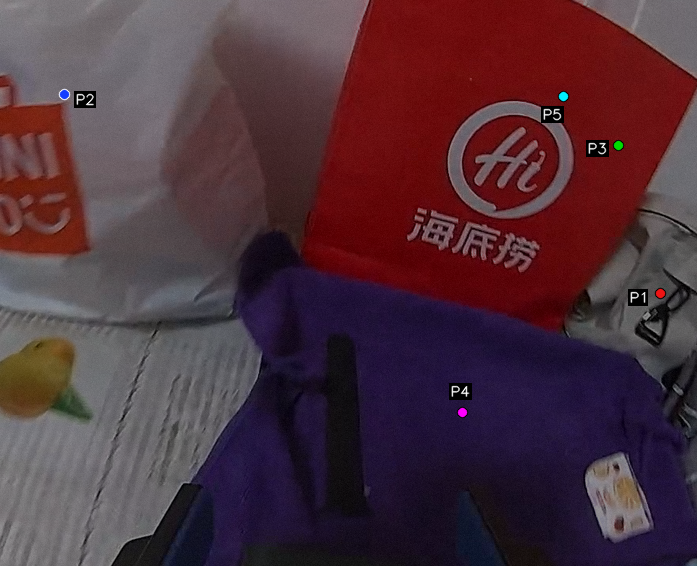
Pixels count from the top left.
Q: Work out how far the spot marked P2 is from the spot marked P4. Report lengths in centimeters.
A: 30.9
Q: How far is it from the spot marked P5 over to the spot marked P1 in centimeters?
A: 21.9
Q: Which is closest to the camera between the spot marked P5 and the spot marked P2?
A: spot marked P2
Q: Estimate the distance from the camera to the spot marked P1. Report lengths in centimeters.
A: 37.8
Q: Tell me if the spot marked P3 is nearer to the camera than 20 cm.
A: no
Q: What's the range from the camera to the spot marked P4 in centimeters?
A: 32.9
